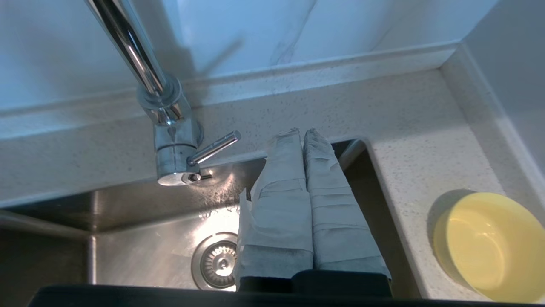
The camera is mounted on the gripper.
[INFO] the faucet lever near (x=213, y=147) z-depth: 311 mm.
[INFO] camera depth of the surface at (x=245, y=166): 417 mm.
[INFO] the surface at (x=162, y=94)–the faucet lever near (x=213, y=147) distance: 78 mm.
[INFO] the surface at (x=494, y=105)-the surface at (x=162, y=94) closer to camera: The surface at (x=162, y=94).
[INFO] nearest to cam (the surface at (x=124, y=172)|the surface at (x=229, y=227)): The surface at (x=124, y=172).
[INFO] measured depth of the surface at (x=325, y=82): 438 mm.
